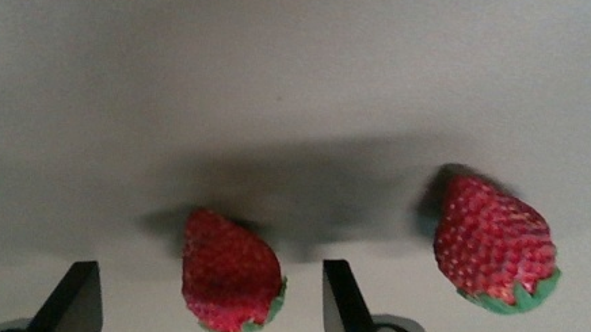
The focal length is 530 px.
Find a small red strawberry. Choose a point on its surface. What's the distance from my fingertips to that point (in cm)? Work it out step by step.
Where the fingertips would meet: pixel (211, 281), depth ≈ 16.4 cm
Small red strawberry: pixel (494, 244), depth ≈ 13.6 cm
Ahead = object depth - fingertip depth = 13.6 - 16.4 = -2.8 cm
Right of the fingertips ≈ 7.5 cm
Down from the fingertips ≈ -1.9 cm
Straight-line distance = √(ahead² + right² + down²) = √((-2.8)² + 7.5² + (-1.9)²) = 8.2 cm
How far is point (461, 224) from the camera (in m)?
0.14
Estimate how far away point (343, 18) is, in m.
0.12
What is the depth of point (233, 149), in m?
0.15
